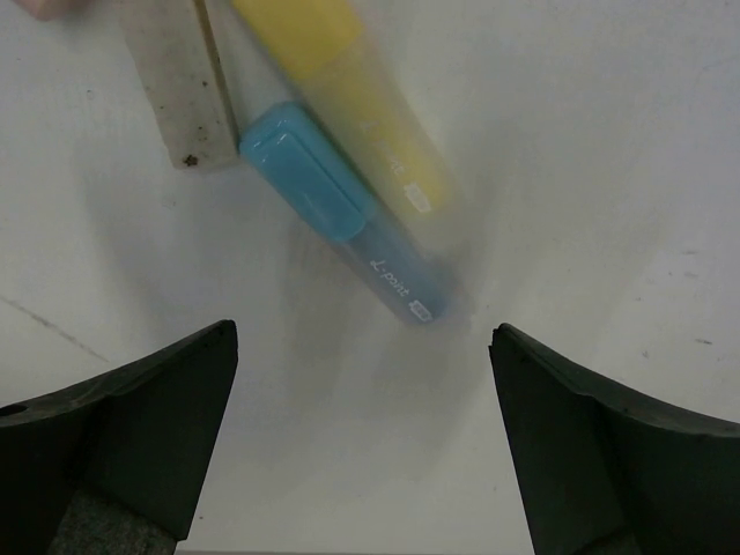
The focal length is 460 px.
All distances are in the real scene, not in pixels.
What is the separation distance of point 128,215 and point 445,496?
0.870 feet

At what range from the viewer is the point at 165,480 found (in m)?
0.101

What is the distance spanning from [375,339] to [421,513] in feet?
0.610

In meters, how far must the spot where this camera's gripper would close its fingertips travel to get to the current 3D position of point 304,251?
0.044

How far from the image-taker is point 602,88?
0.467 feet

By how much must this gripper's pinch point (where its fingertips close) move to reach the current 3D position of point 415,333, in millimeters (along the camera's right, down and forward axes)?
(22, 8, 57)

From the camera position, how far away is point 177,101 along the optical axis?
0.125 metres

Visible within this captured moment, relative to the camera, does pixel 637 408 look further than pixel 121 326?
No

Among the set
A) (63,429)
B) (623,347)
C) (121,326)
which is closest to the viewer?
(63,429)

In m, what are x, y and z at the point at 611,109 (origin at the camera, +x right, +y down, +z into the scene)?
(0.075, -0.054, 0.147)

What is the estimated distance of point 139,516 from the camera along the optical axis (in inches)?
3.56

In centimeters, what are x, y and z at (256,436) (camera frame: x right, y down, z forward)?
(-6.8, 8.9, 24.9)

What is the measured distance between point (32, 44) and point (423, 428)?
0.762 feet

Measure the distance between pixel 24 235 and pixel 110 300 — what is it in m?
0.037

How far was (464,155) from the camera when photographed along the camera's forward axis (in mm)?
154

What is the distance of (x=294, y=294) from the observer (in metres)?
0.187

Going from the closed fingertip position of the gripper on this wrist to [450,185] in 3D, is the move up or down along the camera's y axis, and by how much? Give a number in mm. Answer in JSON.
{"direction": "up", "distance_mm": 50}

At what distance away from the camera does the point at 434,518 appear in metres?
0.330

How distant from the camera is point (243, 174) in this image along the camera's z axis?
0.152 m

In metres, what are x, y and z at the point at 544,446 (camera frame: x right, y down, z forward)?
(0.036, 0.038, 0.100)

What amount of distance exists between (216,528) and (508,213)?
0.980 ft

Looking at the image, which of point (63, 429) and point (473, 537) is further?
point (473, 537)

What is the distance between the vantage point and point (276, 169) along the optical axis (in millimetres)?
135

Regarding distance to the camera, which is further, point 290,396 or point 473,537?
point 473,537

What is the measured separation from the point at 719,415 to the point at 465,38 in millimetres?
273

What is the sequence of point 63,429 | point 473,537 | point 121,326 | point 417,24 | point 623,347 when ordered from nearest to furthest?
point 63,429 → point 417,24 → point 121,326 → point 623,347 → point 473,537

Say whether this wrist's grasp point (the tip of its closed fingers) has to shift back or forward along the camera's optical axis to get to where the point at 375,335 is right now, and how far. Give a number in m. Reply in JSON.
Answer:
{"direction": "forward", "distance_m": 0.056}
